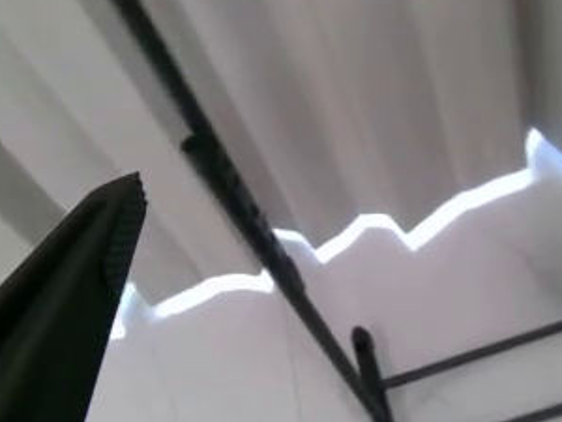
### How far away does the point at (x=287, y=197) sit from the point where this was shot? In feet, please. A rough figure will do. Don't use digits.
Four feet

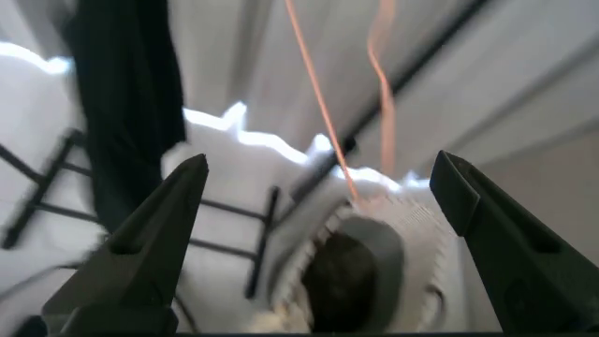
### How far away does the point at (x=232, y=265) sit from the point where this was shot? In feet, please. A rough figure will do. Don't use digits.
Three feet

